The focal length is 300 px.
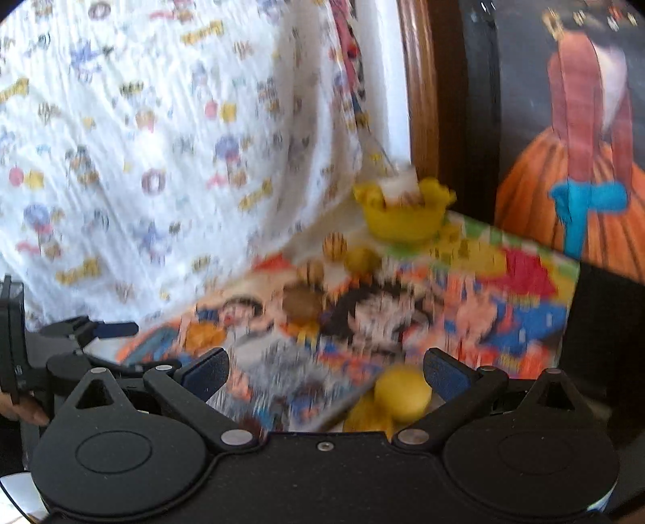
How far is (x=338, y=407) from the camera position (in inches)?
12.47

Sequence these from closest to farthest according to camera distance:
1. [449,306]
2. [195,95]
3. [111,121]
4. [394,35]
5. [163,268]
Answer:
[111,121] → [195,95] → [163,268] → [449,306] → [394,35]

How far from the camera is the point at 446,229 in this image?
653 mm

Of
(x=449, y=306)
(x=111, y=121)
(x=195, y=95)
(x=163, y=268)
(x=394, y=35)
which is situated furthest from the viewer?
(x=394, y=35)

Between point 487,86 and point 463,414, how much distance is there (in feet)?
2.931

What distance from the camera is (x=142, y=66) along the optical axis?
276 mm

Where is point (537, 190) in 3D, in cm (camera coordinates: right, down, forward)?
(59.4, -24.8, 67.0)

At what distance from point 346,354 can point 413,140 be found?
543mm

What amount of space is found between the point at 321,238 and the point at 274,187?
200 millimetres

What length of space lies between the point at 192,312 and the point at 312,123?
41.3 cm

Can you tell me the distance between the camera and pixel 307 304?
44.1 centimetres

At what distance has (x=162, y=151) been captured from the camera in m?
0.343

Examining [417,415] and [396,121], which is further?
[396,121]

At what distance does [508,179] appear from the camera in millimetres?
722

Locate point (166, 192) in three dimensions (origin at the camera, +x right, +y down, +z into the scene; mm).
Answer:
(-223, -119, 369)

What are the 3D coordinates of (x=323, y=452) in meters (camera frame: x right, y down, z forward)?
(-0.001, 0.034, 0.051)

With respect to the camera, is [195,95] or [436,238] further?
[436,238]

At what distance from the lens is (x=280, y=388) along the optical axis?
1.153 feet

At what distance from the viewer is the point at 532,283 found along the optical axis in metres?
0.464

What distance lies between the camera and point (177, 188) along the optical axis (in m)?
0.378

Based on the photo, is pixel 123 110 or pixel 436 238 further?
pixel 436 238

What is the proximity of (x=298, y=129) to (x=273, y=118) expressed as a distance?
0.082m

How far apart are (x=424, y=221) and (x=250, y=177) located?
336mm
